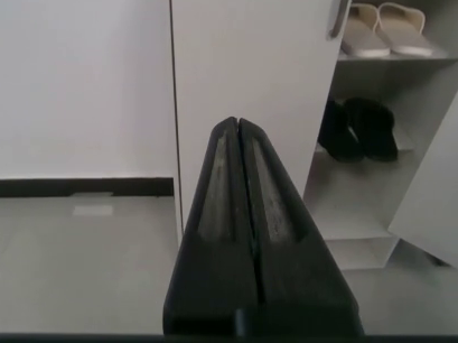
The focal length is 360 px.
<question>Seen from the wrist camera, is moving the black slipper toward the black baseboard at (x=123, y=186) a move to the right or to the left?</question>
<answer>left</answer>
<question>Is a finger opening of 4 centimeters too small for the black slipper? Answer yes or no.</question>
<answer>yes</answer>
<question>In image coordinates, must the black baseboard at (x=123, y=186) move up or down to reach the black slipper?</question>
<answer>up</answer>
